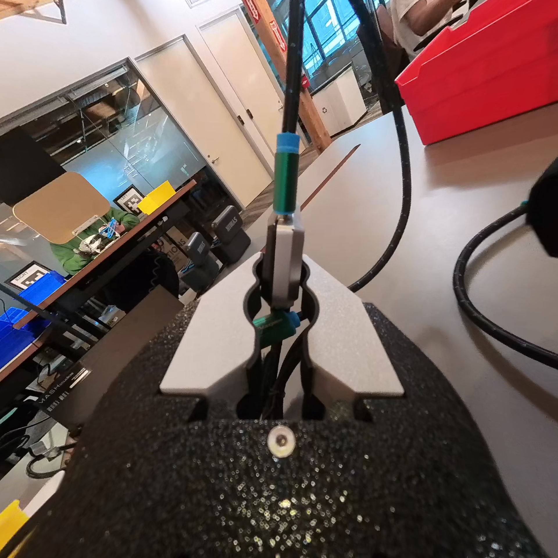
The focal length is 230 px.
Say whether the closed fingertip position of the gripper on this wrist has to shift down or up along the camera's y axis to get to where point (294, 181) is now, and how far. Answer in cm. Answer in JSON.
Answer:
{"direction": "up", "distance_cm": 2.7}

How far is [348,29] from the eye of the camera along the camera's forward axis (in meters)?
3.934

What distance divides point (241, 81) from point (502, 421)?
5250 millimetres

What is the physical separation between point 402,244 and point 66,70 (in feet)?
14.148

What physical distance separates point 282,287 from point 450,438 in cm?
7.4

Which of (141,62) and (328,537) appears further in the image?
(141,62)

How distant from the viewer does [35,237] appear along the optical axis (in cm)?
275.8

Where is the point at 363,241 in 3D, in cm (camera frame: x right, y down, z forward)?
(10.1, -4.4, 28.0)

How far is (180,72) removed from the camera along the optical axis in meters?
3.463

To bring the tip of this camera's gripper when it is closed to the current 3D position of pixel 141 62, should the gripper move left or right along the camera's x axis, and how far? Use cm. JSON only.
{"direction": "left", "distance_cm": 186.0}

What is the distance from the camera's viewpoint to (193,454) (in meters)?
0.047

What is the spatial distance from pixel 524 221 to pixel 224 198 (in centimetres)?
429.1

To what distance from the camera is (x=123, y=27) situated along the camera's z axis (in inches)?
117.76

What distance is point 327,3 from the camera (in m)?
3.936

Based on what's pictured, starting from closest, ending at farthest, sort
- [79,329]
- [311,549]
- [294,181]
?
1. [311,549]
2. [294,181]
3. [79,329]

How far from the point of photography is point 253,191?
435.8cm

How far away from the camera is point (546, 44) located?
0.745 feet

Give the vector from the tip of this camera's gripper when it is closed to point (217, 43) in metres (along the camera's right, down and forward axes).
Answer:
(-0.973, -3.714, 3.554)

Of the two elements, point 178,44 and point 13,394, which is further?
point 178,44

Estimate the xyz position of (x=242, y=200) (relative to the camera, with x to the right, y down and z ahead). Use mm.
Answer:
(-659, -1410, 4230)

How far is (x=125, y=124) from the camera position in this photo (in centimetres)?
315.7

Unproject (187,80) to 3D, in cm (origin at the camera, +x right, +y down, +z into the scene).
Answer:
(-137.8, -298.6, 352.9)

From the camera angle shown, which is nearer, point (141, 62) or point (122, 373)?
point (122, 373)

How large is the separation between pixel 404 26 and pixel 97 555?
2171 mm

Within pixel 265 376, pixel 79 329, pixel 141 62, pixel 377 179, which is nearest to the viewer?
pixel 265 376

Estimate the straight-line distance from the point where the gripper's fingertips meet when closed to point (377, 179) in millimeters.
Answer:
313

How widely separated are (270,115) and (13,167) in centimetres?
437.0
